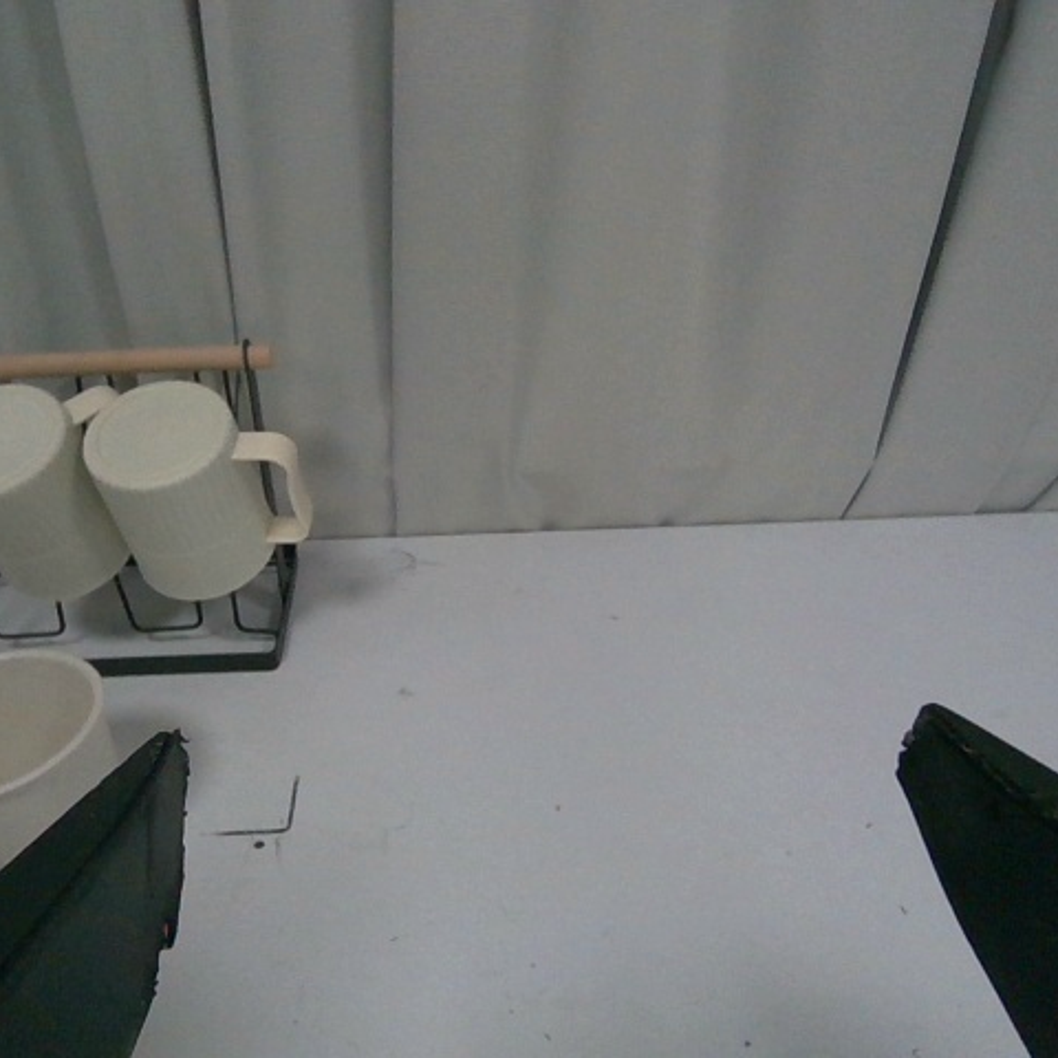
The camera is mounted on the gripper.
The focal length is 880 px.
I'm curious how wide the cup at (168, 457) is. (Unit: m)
0.094 m.
